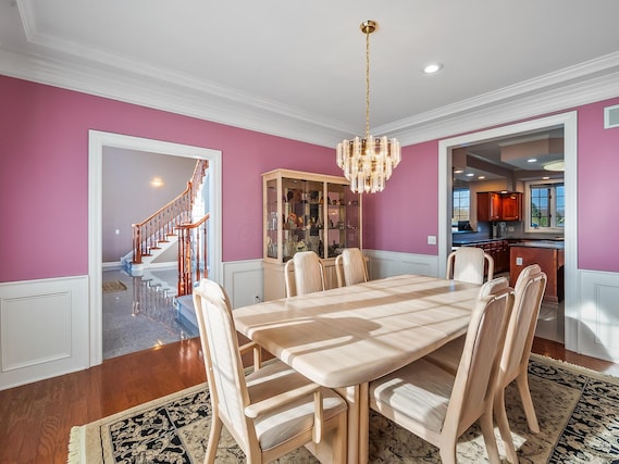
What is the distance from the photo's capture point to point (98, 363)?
8.89 ft

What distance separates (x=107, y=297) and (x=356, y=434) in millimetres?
5183

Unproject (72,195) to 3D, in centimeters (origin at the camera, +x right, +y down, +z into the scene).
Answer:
(-205, -32, 259)

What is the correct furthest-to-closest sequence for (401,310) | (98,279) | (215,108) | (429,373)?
(215,108) > (98,279) > (401,310) > (429,373)

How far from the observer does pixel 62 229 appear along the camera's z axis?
100 inches

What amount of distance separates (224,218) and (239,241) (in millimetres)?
335

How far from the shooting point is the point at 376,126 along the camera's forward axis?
434 centimetres

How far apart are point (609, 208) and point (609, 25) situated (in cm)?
156

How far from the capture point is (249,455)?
114cm

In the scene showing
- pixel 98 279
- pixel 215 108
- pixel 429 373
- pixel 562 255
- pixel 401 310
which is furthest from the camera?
pixel 562 255

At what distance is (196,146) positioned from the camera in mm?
3264

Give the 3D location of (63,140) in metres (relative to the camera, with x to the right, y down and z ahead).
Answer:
(-2.09, -0.78, 2.55)

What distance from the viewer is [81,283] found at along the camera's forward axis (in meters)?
2.63

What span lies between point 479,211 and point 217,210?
695 centimetres

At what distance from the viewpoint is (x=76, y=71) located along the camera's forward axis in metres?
2.55

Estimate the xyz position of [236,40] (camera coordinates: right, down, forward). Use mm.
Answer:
(-560, -1468, 2319)

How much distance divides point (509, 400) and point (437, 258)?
83.3 inches

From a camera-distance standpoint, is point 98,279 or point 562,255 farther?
point 562,255

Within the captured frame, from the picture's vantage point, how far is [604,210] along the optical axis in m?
2.87

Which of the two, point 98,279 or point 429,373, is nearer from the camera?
point 429,373

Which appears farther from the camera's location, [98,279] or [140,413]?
[98,279]

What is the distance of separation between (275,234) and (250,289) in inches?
29.3

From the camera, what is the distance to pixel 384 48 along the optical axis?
2426 mm
